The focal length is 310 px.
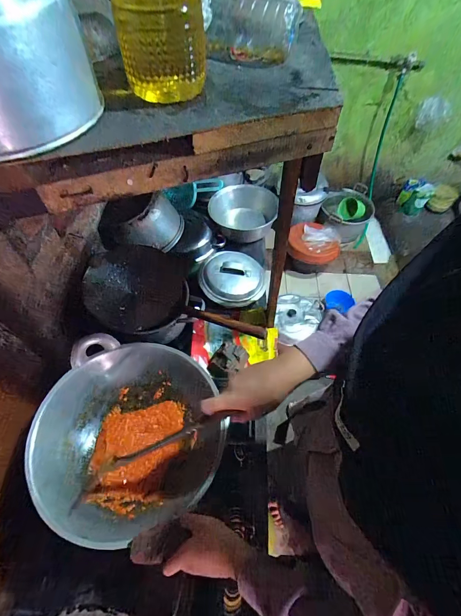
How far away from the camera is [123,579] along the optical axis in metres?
0.58

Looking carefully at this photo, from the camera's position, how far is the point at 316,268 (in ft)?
6.44

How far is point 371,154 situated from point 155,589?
2151mm

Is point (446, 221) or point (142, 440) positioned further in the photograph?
point (446, 221)

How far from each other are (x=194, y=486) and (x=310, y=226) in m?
1.58

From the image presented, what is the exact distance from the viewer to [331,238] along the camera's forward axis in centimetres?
189.1

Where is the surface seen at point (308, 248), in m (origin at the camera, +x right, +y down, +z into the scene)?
(0.435, -0.333, 1.731)

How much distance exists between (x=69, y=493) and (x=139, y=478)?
0.12m

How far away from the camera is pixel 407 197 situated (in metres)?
2.05

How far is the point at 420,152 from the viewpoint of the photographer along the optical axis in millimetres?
1868

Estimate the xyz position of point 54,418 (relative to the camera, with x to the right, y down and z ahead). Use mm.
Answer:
(-349, 218, 613)

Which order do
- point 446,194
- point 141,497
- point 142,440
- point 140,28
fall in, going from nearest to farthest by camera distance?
point 140,28, point 141,497, point 142,440, point 446,194

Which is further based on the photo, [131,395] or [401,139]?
[401,139]

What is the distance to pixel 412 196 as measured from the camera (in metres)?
2.05

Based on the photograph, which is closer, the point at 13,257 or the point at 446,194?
the point at 13,257

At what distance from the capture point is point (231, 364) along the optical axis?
34.03 inches

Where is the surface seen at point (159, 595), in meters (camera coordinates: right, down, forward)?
(-0.130, 0.523, 0.565)

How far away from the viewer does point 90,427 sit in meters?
0.65

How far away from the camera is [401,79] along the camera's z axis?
1.54 meters

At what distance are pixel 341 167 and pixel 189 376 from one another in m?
1.69

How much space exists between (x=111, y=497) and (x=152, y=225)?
30.71 inches

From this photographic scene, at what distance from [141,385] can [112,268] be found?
0.35m

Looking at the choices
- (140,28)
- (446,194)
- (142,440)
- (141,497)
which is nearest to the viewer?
(140,28)
